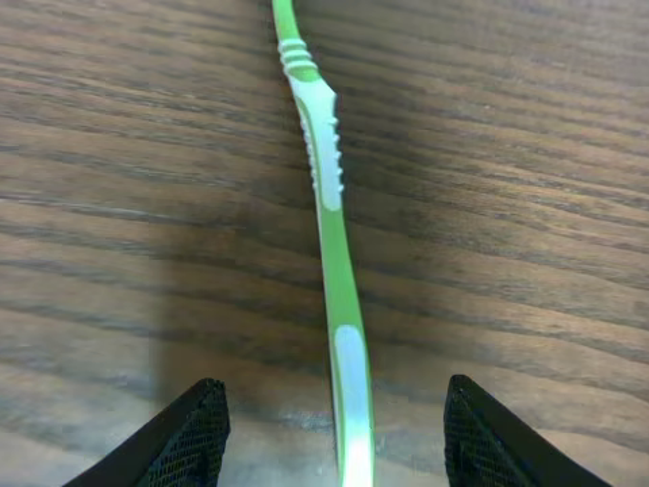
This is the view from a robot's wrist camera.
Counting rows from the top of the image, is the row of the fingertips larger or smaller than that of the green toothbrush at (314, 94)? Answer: Larger.
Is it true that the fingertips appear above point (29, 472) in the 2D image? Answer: Yes.
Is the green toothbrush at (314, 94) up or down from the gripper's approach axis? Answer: Up.
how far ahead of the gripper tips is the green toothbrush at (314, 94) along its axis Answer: 60 millimetres forward.
